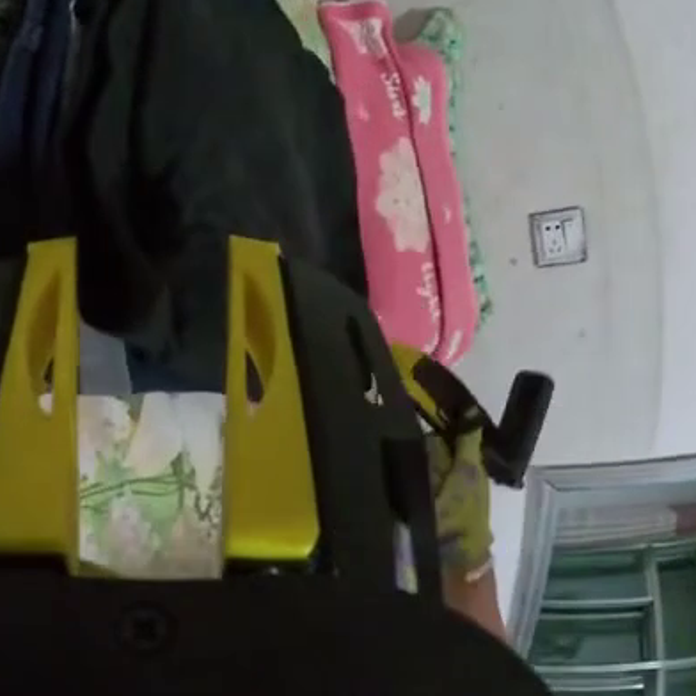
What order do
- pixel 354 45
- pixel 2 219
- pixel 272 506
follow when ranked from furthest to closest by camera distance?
pixel 354 45
pixel 2 219
pixel 272 506

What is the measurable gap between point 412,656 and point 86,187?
0.16 m

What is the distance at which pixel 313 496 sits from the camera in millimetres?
76

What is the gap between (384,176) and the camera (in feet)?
2.19

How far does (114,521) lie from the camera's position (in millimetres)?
244

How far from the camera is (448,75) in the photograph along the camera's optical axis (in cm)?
73.3

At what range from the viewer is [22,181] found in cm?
13.8

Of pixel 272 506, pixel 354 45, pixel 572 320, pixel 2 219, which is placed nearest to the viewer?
pixel 272 506

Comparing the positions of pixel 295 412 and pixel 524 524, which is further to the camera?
pixel 524 524

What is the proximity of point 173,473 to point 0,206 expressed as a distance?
0.671 feet

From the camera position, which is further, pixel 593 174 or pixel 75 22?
pixel 593 174

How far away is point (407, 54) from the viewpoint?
0.67 m

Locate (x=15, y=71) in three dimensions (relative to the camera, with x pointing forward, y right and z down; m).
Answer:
(0.130, -0.114, -0.097)

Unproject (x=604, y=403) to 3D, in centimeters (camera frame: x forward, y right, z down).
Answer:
(92.9, 49.1, 11.9)

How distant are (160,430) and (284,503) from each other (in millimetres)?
235

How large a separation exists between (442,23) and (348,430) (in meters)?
0.83

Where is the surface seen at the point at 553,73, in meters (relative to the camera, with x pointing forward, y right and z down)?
(0.734, 0.366, -0.414)

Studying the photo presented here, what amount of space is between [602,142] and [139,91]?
0.82m

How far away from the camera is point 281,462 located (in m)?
0.08

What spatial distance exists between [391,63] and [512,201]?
327 mm

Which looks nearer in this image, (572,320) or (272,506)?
(272,506)

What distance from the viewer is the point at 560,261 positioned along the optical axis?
0.86 meters

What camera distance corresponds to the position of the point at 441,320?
0.82 m
